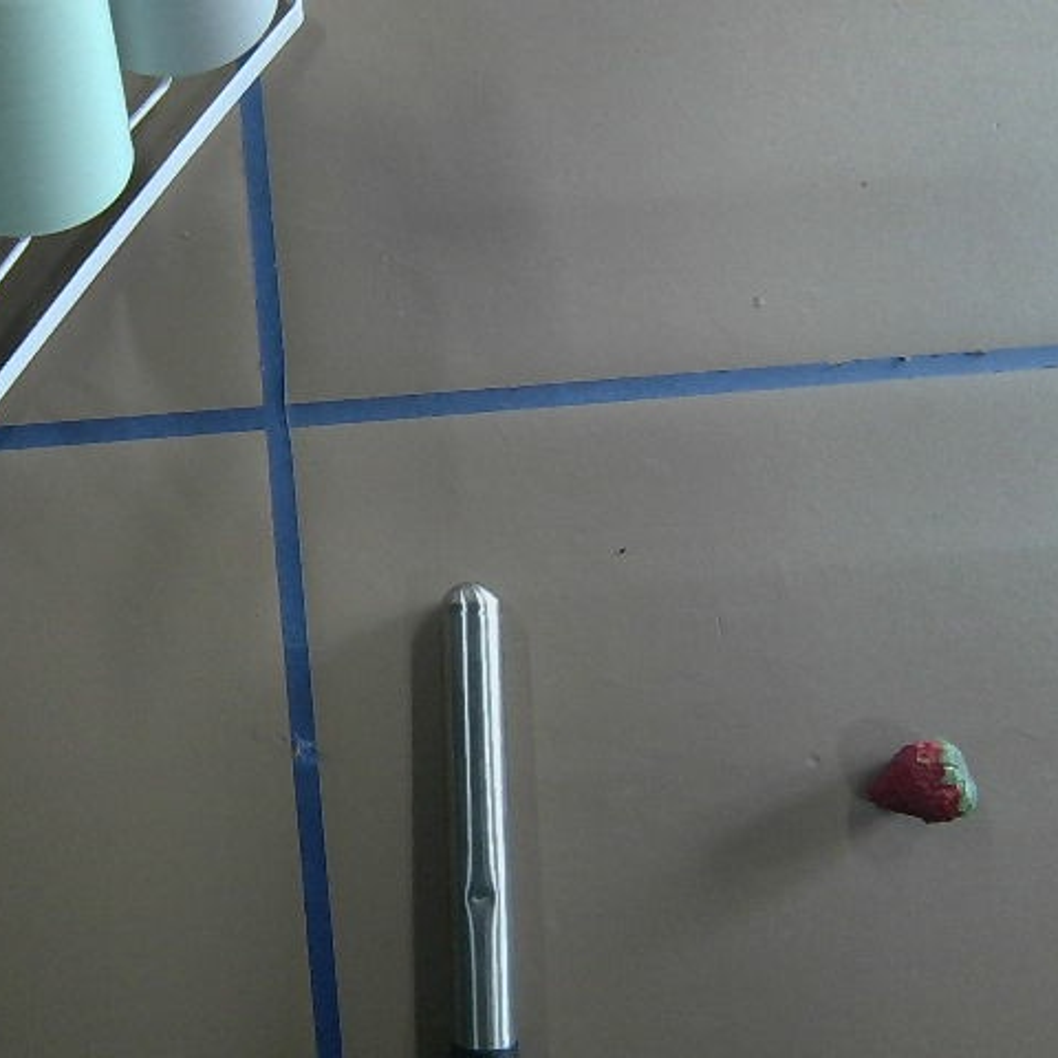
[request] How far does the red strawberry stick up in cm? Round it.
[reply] Approx. 3 cm
